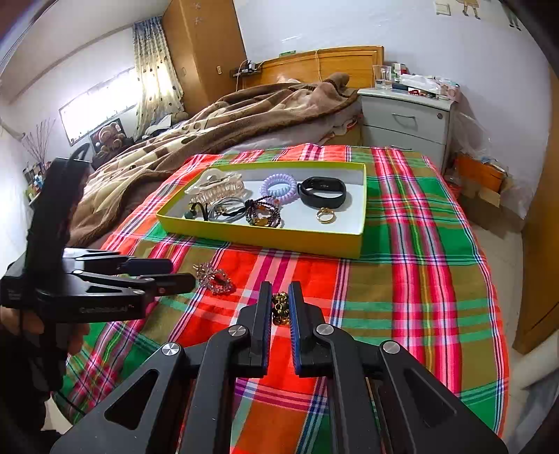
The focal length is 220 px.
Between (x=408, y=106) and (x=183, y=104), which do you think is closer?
(x=408, y=106)

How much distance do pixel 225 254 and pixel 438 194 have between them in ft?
0.994

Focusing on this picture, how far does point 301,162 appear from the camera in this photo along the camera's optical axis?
12.26 inches

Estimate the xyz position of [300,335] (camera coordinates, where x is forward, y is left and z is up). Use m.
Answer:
(0.076, -0.009, -0.039)

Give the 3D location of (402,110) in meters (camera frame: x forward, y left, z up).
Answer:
(0.631, -0.485, 0.485)

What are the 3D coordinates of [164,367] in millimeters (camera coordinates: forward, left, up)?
(54, 38, -44)

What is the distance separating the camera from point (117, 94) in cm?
157.9

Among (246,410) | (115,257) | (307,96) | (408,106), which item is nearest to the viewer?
(246,410)

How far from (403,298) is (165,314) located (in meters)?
0.228

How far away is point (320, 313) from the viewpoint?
0.312ft

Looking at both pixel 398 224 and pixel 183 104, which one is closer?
pixel 398 224

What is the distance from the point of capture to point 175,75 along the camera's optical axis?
180.5cm

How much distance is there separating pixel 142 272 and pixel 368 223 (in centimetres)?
25.2

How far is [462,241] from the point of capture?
180mm

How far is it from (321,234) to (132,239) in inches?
11.69

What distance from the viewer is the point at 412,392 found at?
1.83 inches

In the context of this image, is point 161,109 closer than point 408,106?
No

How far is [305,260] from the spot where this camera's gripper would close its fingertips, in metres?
0.087

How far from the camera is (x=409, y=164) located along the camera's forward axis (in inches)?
12.57

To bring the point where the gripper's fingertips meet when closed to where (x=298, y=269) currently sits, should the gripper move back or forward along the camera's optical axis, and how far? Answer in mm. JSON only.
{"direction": "forward", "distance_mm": 76}

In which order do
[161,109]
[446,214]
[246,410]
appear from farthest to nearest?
[161,109], [446,214], [246,410]

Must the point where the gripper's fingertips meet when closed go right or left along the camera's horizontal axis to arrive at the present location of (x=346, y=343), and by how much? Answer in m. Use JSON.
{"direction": "right", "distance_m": 0.024}

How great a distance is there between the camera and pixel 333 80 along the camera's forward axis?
0.785 m

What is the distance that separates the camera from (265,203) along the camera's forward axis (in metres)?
0.276

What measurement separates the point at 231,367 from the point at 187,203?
0.322 meters

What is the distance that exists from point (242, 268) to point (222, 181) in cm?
14.4

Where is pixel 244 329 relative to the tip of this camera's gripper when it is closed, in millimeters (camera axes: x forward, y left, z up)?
(-50, 14, -1)
